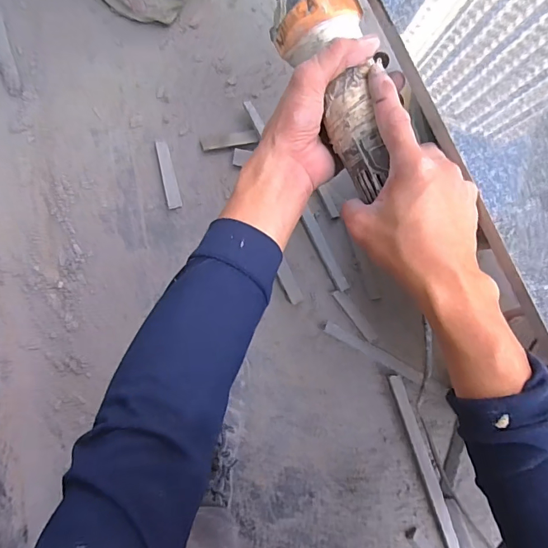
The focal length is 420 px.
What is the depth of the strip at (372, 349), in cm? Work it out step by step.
Edge pixels: (324, 326), (421, 379)
Real size: about 17.4 cm
Apparent size = sqrt((421 - 324)^2 + (379 - 326)^2) = 111 px
Depth = focal length * real size / apparent size = 420 * 17.4 / 111 = 65.8 cm
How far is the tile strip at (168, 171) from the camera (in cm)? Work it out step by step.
Edge pixels: (161, 141), (175, 209)
Real size: about 10.5 cm
Apparent size = sqrt((175 - 161)^2 + (209 - 141)^2) = 69 px
Depth = focal length * real size / apparent size = 420 * 10.5 / 69 = 63.9 cm
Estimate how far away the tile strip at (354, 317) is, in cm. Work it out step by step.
Edge pixels: (335, 290), (375, 341)
Real size: about 10.1 cm
Apparent size = sqrt((375 - 335)^2 + (341 - 290)^2) = 65 px
Depth = focal length * real size / apparent size = 420 * 10.1 / 65 = 65.3 cm
